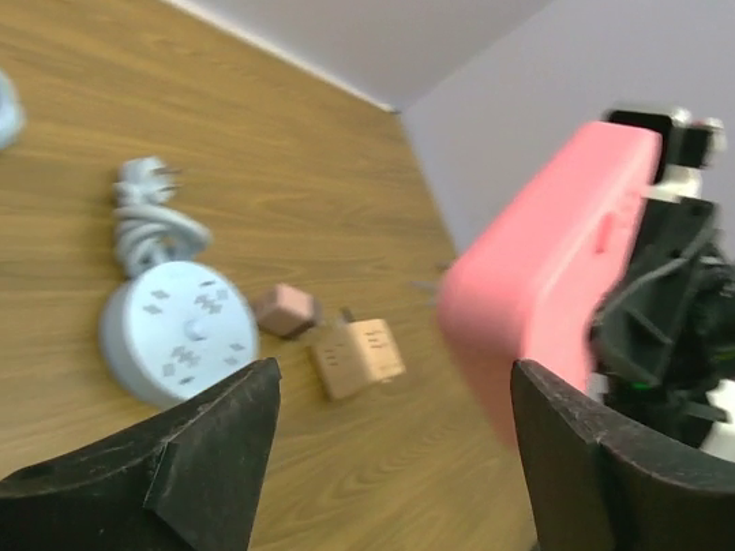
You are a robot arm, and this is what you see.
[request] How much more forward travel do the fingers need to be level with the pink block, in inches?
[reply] 0.9 inches forward.
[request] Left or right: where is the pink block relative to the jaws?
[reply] My answer: right.
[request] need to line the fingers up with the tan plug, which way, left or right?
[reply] The answer is left.
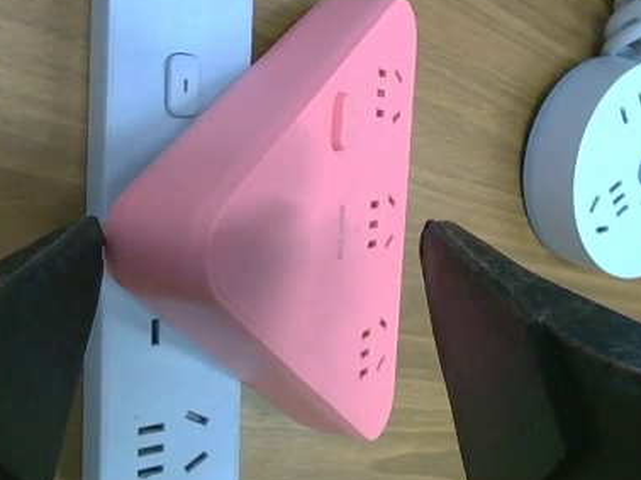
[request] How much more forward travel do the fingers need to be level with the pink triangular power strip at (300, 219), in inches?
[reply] 0.6 inches forward.
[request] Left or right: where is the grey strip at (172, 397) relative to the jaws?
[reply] My answer: left.
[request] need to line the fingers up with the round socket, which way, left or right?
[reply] The answer is right.
